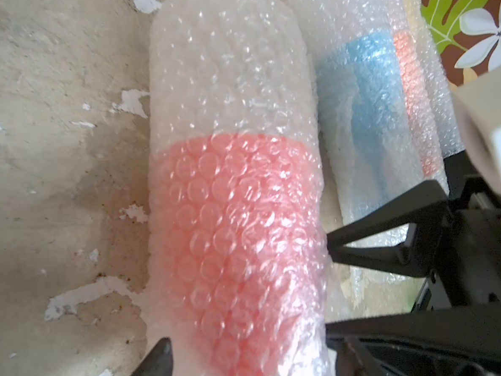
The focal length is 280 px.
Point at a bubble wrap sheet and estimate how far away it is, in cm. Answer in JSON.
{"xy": [239, 254], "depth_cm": 11.6}
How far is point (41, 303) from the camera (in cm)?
12.4
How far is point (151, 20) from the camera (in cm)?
19.0
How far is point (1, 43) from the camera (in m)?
0.130
